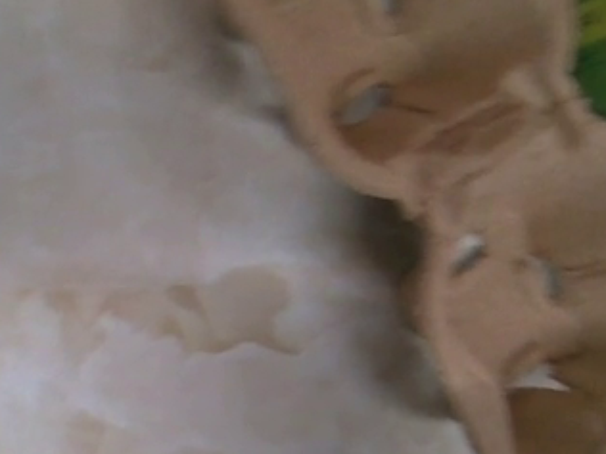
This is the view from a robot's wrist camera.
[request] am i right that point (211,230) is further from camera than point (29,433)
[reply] yes
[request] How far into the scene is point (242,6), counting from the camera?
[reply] Maybe 19.0 centimetres.
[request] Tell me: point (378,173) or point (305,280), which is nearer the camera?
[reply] Should be point (378,173).
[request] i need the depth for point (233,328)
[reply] 22.8 centimetres from the camera.
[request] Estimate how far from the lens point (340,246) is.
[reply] About 24.9 centimetres from the camera.
